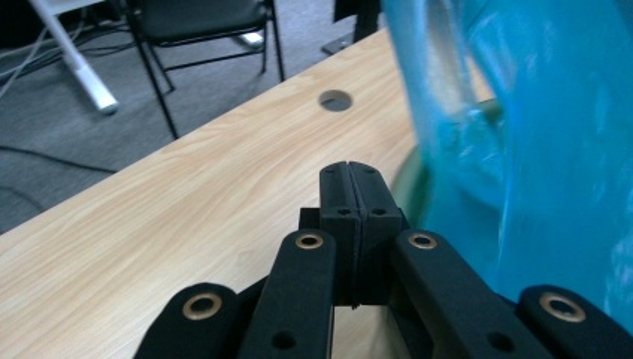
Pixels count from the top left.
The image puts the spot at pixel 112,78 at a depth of 1.479 m.
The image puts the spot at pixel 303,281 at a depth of 0.062 m.
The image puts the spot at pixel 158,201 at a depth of 0.362 m.
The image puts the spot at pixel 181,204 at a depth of 0.360 m.
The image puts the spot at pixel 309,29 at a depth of 1.756 m.
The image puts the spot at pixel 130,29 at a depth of 0.917 m.
